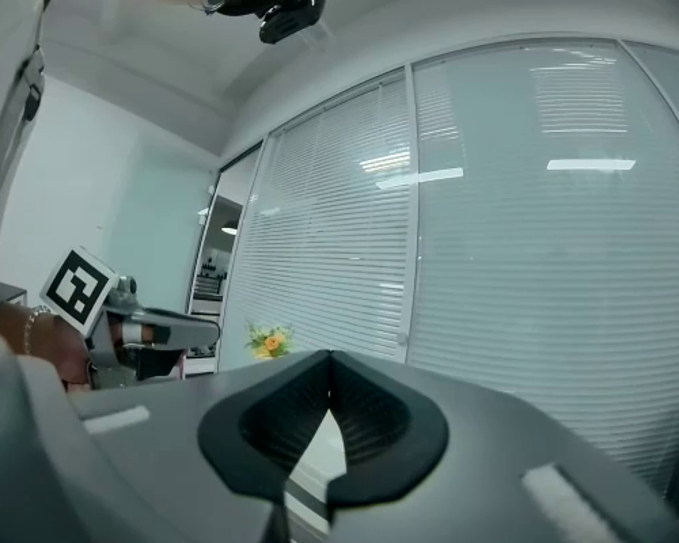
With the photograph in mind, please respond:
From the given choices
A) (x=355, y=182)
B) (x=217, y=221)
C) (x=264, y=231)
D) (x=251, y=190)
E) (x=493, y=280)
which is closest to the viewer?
(x=493, y=280)

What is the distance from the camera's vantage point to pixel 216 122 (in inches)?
69.53

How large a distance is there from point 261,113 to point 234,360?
2.02 metres

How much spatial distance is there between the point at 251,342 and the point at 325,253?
42.7 cm

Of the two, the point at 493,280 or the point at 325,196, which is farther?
the point at 325,196

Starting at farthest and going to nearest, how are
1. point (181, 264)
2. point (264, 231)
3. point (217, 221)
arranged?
point (217, 221) > point (181, 264) > point (264, 231)

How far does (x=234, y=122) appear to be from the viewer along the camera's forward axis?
1890 millimetres

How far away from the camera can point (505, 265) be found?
447mm

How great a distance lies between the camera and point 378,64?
813 mm

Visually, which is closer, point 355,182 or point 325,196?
point 355,182

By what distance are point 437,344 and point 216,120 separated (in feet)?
9.31

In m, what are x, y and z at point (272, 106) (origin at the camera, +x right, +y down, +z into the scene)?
(-0.575, -1.419, 1.391)

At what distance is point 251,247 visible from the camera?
44.42 inches

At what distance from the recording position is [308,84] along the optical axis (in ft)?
3.77

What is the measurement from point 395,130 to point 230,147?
1851 mm

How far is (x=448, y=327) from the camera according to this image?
0.51m

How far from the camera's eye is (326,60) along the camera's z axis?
1105 mm

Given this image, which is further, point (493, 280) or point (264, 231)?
point (264, 231)

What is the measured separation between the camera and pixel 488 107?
487 millimetres

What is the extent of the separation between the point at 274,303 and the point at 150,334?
802mm

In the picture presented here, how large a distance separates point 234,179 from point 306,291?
1.75 meters

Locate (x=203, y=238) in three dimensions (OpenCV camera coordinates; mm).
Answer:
(-1358, -310, 1782)

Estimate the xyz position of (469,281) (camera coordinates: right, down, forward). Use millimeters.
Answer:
(343, 32, 498)
